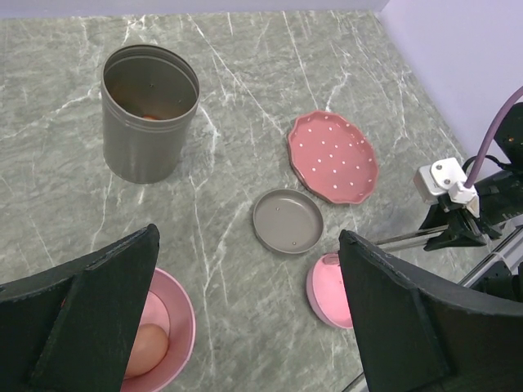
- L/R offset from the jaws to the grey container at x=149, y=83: Left: 5.5 in.
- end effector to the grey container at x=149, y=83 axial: 11.5 in.
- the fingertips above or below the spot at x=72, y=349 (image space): Above.
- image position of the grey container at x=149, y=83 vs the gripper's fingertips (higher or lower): Higher.
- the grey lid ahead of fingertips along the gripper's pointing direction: 9.0 in.
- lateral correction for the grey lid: Right: 1.9 in.
